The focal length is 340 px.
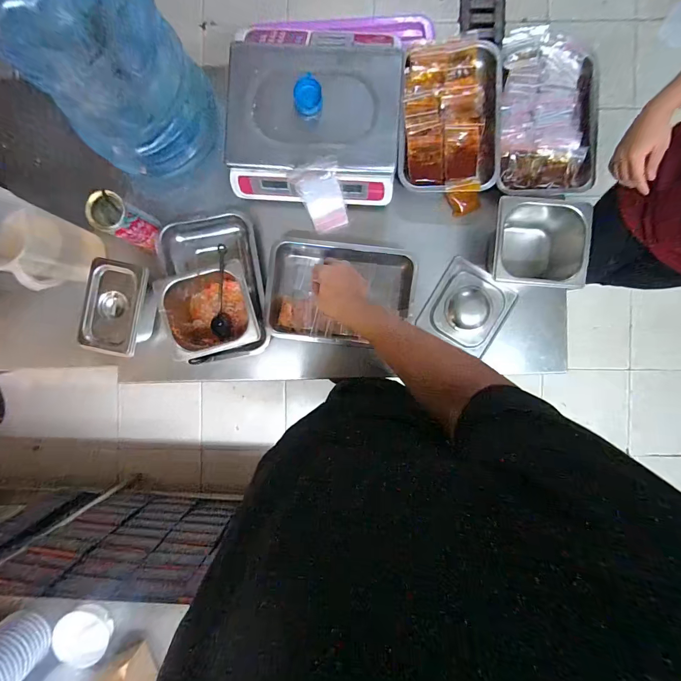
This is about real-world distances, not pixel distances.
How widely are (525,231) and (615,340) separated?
4.217 feet

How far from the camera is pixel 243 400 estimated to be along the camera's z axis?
1.607 m

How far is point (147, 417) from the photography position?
1.615m

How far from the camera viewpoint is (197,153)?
70.5cm

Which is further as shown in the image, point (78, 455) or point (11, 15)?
point (78, 455)

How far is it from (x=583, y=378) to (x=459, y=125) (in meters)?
1.642

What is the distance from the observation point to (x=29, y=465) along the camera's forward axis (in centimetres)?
149.1

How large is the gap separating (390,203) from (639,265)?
2.690 ft

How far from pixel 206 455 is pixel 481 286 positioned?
1421 millimetres

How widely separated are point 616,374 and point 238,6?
2515 mm

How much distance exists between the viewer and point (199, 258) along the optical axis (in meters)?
0.736

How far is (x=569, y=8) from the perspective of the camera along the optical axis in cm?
165.7

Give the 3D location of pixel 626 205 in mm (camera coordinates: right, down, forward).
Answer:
(837, -396, 998)

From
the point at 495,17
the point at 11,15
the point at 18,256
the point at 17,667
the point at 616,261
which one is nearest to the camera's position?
the point at 11,15

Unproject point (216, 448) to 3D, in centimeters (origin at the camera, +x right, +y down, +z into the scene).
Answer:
(-58.3, 50.7, 160.3)

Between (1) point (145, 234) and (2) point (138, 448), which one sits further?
(2) point (138, 448)

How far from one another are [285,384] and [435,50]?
1278 mm

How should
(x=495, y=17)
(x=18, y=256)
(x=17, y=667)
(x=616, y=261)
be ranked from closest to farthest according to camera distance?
(x=18, y=256), (x=17, y=667), (x=616, y=261), (x=495, y=17)

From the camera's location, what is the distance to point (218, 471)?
158.7 centimetres

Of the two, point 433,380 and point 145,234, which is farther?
point 145,234

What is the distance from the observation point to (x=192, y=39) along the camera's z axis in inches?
64.70

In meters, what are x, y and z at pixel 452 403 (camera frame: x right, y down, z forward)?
(0.145, 0.082, 0.442)

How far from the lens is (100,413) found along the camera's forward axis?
1.618m
